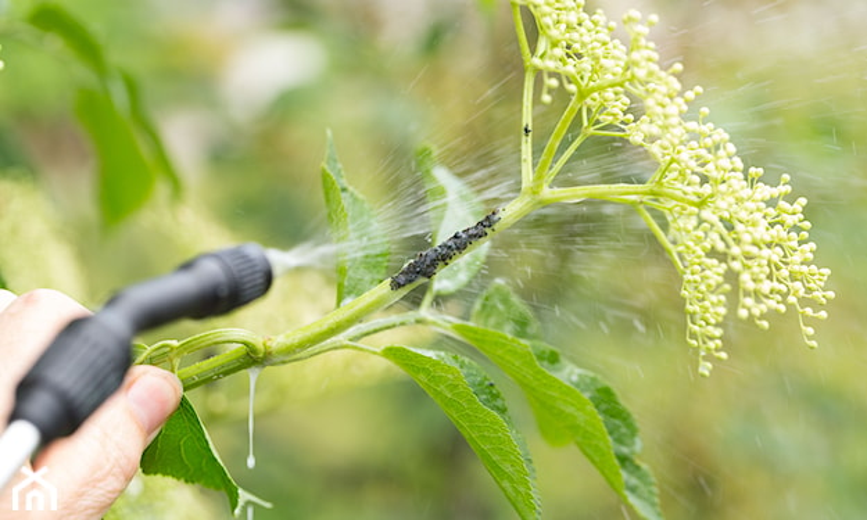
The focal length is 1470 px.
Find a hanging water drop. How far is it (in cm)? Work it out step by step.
Pixel: (250, 413)
Endpoints: (249, 468), (254, 368)
Size in the image = sqrt((254 - 249)^2 + (468 - 368)^2) = 100 px
Real size: about 3.2 cm
Distance from the camera = focal length * real size / size in the image = 1470 * 3.2 / 100 = 47.0 cm
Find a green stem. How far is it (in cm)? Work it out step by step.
Pixel: (615, 193)
Endpoints: (541, 193), (699, 200)
Size in the image = sqrt((699 - 541)^2 + (200 - 193)^2) = 158 px
Real size: about 5.0 cm
Distance from the camera = focal length * real size / size in the image = 1470 * 5.0 / 158 = 46.5 cm
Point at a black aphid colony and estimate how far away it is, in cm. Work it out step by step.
Pixel: (443, 253)
Endpoints: (391, 287), (498, 215)
Size in the image = sqrt((498 - 391)^2 + (287 - 215)^2) = 129 px
Real size: about 4.2 cm
Distance from the camera = focal length * real size / size in the image = 1470 * 4.2 / 129 = 47.9 cm
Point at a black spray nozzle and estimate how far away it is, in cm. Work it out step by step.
Pixel: (114, 333)
Endpoints: (11, 416), (258, 247)
Size in the image = sqrt((258 - 11)^2 + (416 - 247)^2) = 299 px
Real size: about 8.6 cm
Distance from the camera = focal length * real size / size in the image = 1470 * 8.6 / 299 = 42.3 cm
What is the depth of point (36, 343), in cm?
43.1
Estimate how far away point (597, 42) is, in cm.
45.2
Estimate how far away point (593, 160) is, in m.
0.66
